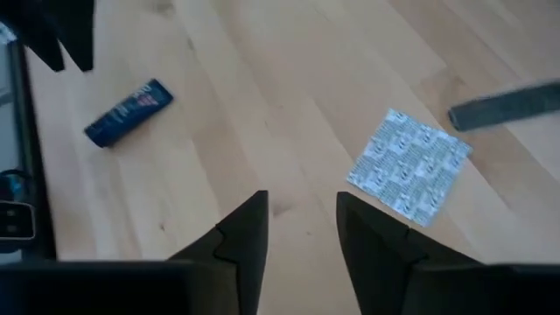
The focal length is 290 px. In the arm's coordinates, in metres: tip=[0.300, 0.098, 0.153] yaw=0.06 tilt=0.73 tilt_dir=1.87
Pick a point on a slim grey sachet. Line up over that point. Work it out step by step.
Slim grey sachet: at (507, 104)
Spot straight below the gripper: (327, 235)
Gap right in the picture ~ 0.180 m
Gap up in the picture ~ 0.120 m
Picture right, in the arm's axes = (cos(yaw), sin(yaw)) = (cos(0.06), sin(0.06)) = (0.998, 0.060)
Picture up, in the arm's axes = (-sin(yaw), cos(yaw)) = (-0.060, 0.998)
Move = gap right * picture right + gap up * picture up = 0.180 * (0.998, 0.060) + 0.120 * (-0.060, 0.998) = (0.172, 0.131) m
Goal = tip + move = (0.300, 0.098) + (0.172, 0.131) = (0.472, 0.229) m
Length of the move = sqrt(0.172**2 + 0.131**2) = 0.216 m
Lined up before the move (within 0.02 m)? 0.216 >= 0.02, so no
